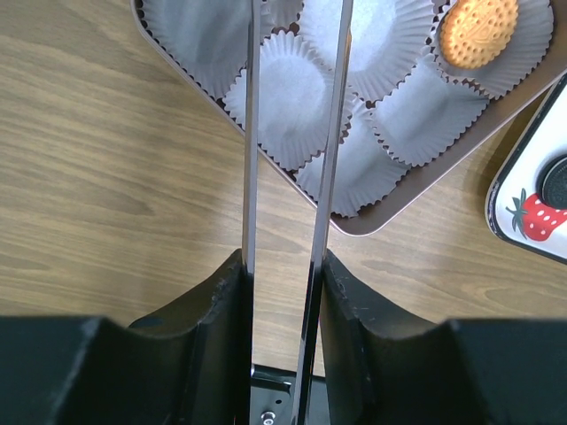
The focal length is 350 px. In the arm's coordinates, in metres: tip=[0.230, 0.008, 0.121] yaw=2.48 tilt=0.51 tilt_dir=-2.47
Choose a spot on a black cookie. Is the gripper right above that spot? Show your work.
Black cookie: pixel (552, 179)
Going straight down, the gripper lands at: (264, 180)
Error right in the image: about 0.226 m
Error up in the image: about -0.004 m
Image right, in the arm's axes = (cos(yaw), sin(yaw)) = (cos(2.48), sin(2.48)) = (-0.789, 0.614)
Image up, in the arm's axes = (-sin(yaw), cos(yaw)) = (-0.614, -0.789)
Move = error right * image right + error up * image up = 0.226 * (-0.789, 0.614) + (-0.004) * (-0.614, -0.789) = (-0.176, 0.142) m
Goal = tip + move = (0.230, 0.008) + (-0.176, 0.142) = (0.054, 0.150) m
Length of the move = sqrt((-0.176)^2 + 0.142^2) = 0.226 m
Lined up (within 0.02 m)? 0.226 >= 0.02, so no
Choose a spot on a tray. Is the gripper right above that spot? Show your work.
Tray: pixel (375, 216)
Going straight down, the gripper lands at: (264, 180)
Error right in the image: about 0.070 m
Error up in the image: about -0.015 m
Image right, in the arm's axes = (cos(yaw), sin(yaw)) = (cos(2.48), sin(2.48)) = (-0.789, 0.614)
Image up, in the arm's axes = (-sin(yaw), cos(yaw)) = (-0.614, -0.789)
Move = error right * image right + error up * image up = 0.070 * (-0.789, 0.614) + (-0.015) * (-0.614, -0.789) = (-0.046, 0.055) m
Goal = tip + move = (0.230, 0.008) + (-0.046, 0.055) = (0.184, 0.063) m
Length of the move = sqrt((-0.046)^2 + 0.055^2) = 0.072 m
Lined up (within 0.02 m)? 0.072 >= 0.02, so no
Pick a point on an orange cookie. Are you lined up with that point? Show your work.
Orange cookie: pixel (477, 28)
Going straight down, the gripper lands at: (264, 180)
Error right in the image: about 0.132 m
Error up in the image: about 0.099 m
Image right, in the arm's axes = (cos(yaw), sin(yaw)) = (cos(2.48), sin(2.48)) = (-0.789, 0.614)
Image up, in the arm's axes = (-sin(yaw), cos(yaw)) = (-0.614, -0.789)
Move = error right * image right + error up * image up = 0.132 * (-0.789, 0.614) + 0.099 * (-0.614, -0.789) = (-0.165, 0.003) m
Goal = tip + move = (0.230, 0.008) + (-0.165, 0.003) = (0.065, 0.011) m
Length of the move = sqrt((-0.165)^2 + 0.003^2) = 0.165 m
Lined up (within 0.02 m)? 0.165 >= 0.02, so no
